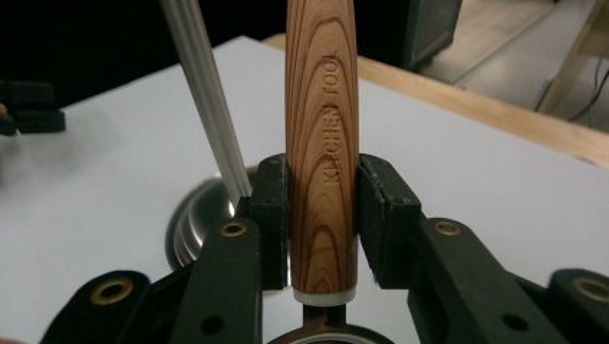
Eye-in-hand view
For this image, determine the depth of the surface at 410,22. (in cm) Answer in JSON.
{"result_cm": 145.8}
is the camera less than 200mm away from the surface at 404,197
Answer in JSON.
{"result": true}
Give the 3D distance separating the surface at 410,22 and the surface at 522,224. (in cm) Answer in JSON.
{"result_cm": 145.2}
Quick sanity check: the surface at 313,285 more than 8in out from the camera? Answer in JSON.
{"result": false}
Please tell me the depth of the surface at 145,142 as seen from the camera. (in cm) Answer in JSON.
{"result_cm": 38.4}
